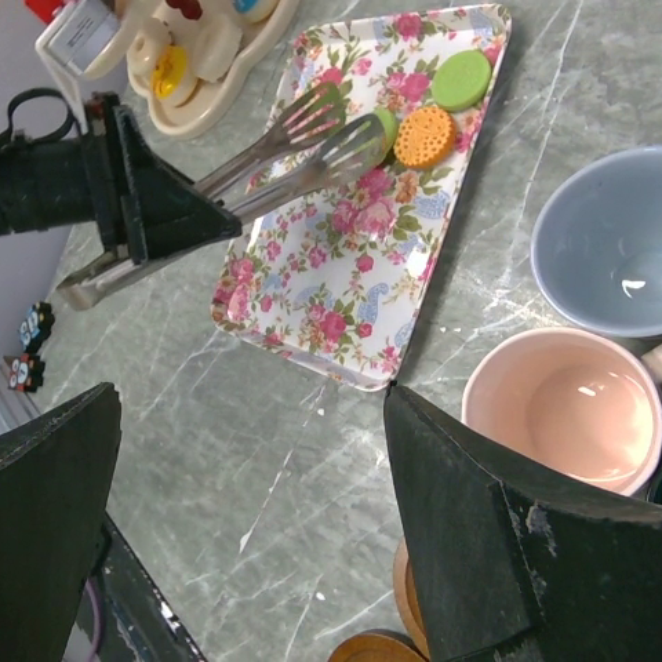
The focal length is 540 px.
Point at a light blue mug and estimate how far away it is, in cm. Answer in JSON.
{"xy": [626, 248], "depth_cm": 28.6}
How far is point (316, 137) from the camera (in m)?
0.449
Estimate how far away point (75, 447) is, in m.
0.114
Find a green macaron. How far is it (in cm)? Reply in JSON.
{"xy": [461, 77], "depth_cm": 39.9}
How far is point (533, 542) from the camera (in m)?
0.063
